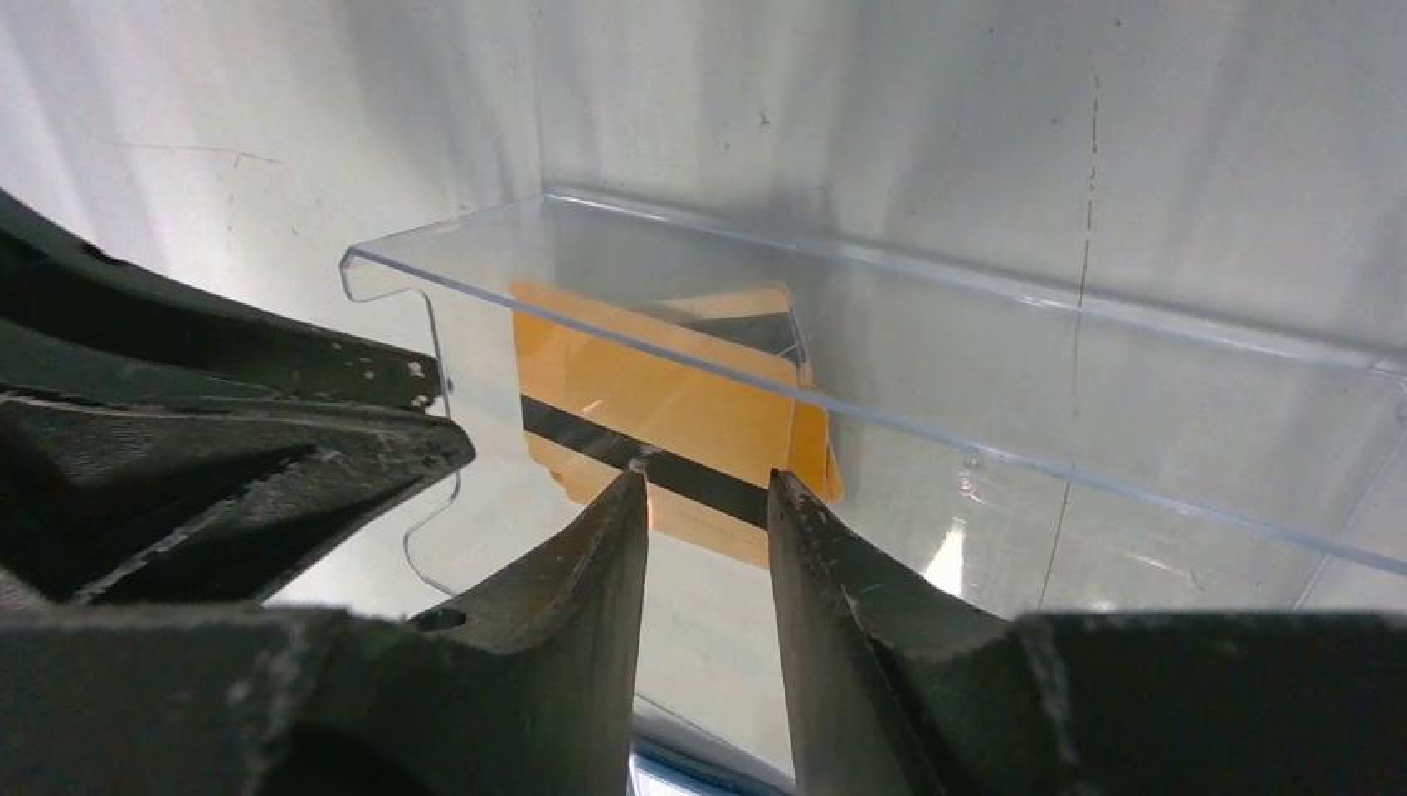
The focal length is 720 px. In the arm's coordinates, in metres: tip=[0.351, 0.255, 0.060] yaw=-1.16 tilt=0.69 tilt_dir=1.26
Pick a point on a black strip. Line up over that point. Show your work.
Black strip: pixel (691, 480)
Spot straight below the gripper: (759, 437)
Offset right in the image ≈ -0.019 m
Offset up in the image ≈ -0.018 m
Image right, in the arm's axes = (cos(yaw), sin(yaw)) = (cos(-1.16), sin(-1.16)) = (0.399, -0.917)
Image up, in the arm's axes = (-sin(yaw), cos(yaw)) = (0.917, 0.399)
Move = offset right × image right + offset up × image up = -0.019 × (0.399, -0.917) + (-0.018) × (0.917, 0.399) = (-0.024, 0.010) m
Goal = tip + move = (0.351, 0.255) + (-0.024, 0.010) = (0.327, 0.265) m
Length of the move = √((-0.024)² + 0.010²) = 0.026 m
Lined up to begin with (within 0.02 m)? 0.026 ≥ 0.02, so no
